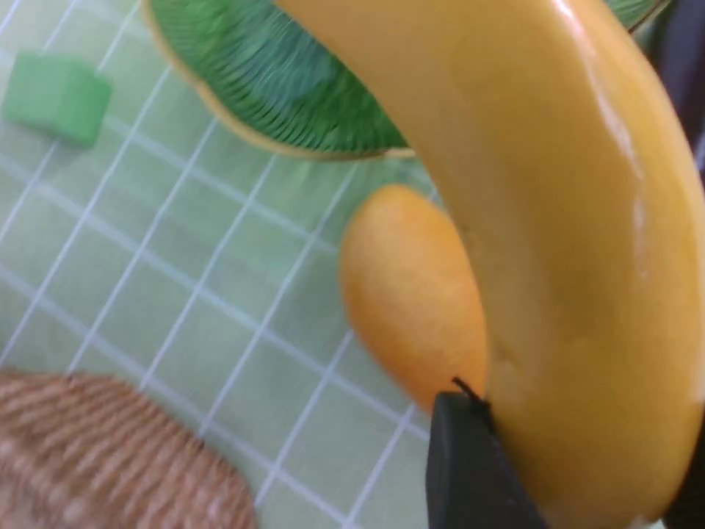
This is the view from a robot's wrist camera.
the depth at pixel (457, 181)?
[A] 89 mm
[B] 52 mm
[C] 152 mm
[D] 260 mm
=> A
the depth at pixel (254, 465)?
[A] 601 mm
[B] 297 mm
=> B
the depth at pixel (29, 488)?
[A] 118 mm
[B] 77 mm
[C] 181 mm
=> C
the depth at pixel (53, 355)?
[A] 339 mm
[B] 186 mm
=> A
